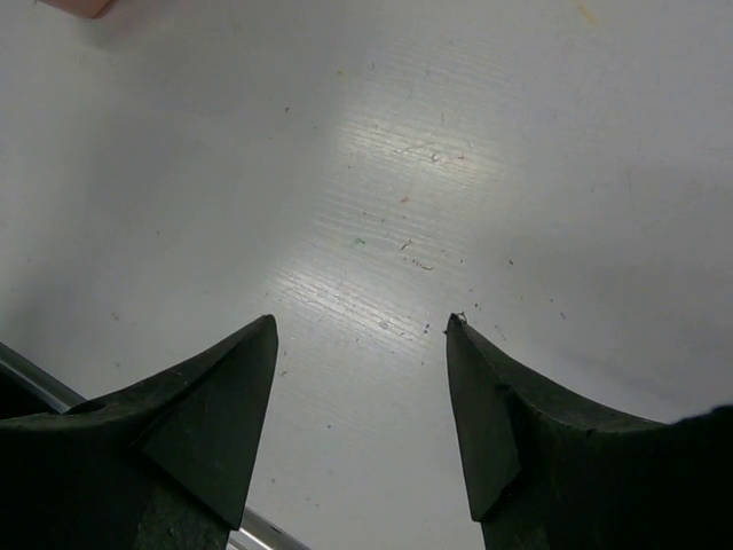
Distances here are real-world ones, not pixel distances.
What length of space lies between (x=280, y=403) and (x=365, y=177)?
167 millimetres

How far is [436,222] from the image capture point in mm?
269

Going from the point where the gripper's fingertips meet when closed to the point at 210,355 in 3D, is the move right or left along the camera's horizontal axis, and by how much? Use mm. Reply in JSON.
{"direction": "left", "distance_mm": 34}

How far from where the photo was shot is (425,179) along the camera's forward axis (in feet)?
0.885

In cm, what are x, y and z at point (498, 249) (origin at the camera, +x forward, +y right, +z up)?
(25.6, 7.0, 1.3)

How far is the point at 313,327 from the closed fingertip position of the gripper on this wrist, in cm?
15.9

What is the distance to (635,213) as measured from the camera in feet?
0.757

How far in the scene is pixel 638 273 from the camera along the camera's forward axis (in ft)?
0.759

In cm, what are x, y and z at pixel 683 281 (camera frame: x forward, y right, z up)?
(22.4, 15.5, -0.4)

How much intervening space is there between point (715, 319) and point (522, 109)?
14.5cm

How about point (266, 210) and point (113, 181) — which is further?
point (113, 181)

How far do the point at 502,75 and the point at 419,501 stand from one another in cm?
26.0

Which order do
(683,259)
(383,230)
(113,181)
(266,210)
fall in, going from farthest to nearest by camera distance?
(113,181)
(266,210)
(383,230)
(683,259)

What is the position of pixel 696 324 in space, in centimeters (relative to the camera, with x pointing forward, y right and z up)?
(22.3, 16.1, -2.6)

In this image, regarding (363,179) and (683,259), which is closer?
(683,259)

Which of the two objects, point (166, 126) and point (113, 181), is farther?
point (113, 181)

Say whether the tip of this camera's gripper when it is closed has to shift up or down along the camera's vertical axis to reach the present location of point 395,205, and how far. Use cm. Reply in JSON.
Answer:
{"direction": "up", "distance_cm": 6.0}

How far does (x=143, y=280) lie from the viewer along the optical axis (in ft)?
1.167

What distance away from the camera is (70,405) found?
0.394 m

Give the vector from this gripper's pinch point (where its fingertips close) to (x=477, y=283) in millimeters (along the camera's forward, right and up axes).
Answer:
(113, 64, 12)

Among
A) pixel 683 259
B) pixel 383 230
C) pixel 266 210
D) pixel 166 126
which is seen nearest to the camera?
pixel 683 259

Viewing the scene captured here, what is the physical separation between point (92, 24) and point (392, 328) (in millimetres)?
347

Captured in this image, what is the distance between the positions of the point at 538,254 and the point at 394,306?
0.296 feet

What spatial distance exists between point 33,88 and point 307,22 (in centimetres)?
27.5

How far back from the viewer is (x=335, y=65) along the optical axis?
287 millimetres

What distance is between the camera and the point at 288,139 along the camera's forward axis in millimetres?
302

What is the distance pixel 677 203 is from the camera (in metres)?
0.224
